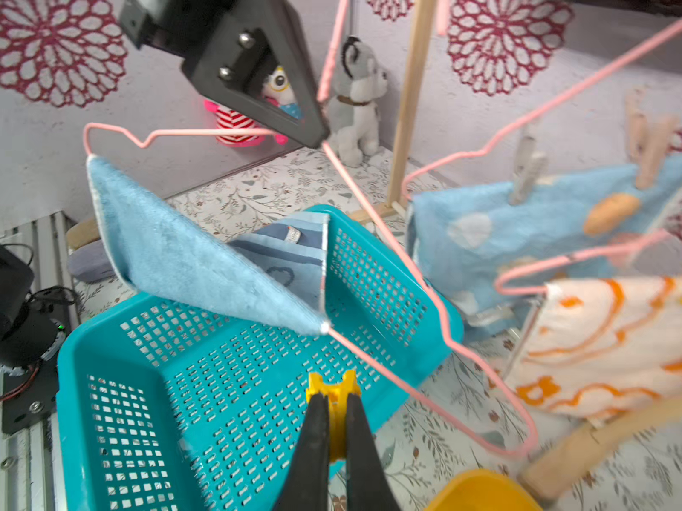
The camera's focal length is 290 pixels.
If I'm looking through this camera, how far away is the surface at (532,387) (mm)? Return JSON.
Answer: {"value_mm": 294}
Estimate how far from the lens the surface at (553,117) is. Give it in mm. Return JSON.
Answer: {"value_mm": 496}
Find which of the surface at (582,41) and the surface at (666,483) lies farther from the camera. Return JSON.
Answer: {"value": "surface at (582,41)"}
Give the depth of the surface at (420,255) relative to the camera. Give it in mm. Return JSON.
Answer: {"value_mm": 336}
Less than 680 mm between the lens and the surface at (103,330)? Return JSON.
Answer: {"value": true}
How far is the surface at (589,239) from me, looking through this camera (mm)? Return JSON.
Answer: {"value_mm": 292}
How distant is the surface at (582,41) from the surface at (553,117) (mm)? Return JSON.
Answer: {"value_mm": 103}
